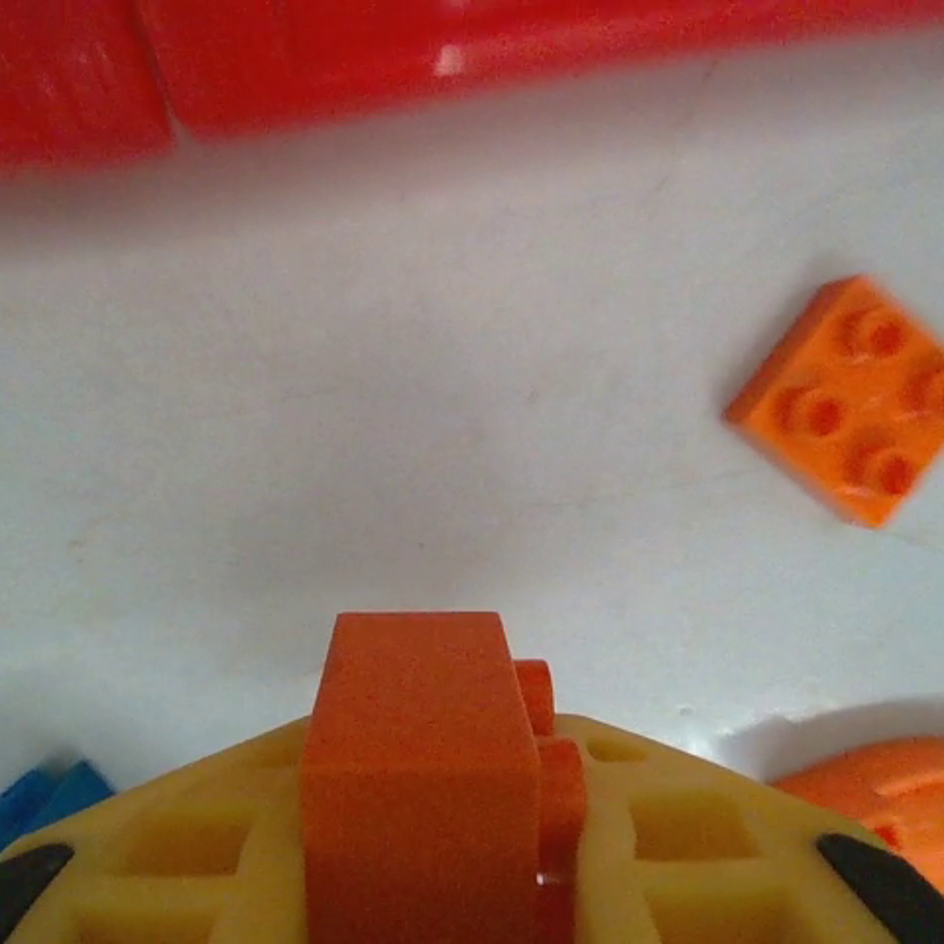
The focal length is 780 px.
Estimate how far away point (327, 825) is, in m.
0.061
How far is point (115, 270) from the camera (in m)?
0.127
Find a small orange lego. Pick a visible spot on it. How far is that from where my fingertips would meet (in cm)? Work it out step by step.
Where the fingertips would meet: pixel (442, 758), depth ≈ 9.4 cm
Small orange lego: pixel (858, 398), depth ≈ 12.8 cm
Forward = object depth - fingertip depth = 12.8 - 9.4 = 3.4 cm
Right of the fingertips ≈ 7.0 cm
Down from the fingertips ≈ -4.7 cm
Total distance = sqrt(forward^2 + right^2 + down^2) = sqrt(3.4^2 + 7.0^2 + (-4.7)^2) = 9.1 cm
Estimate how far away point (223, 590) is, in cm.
13.4
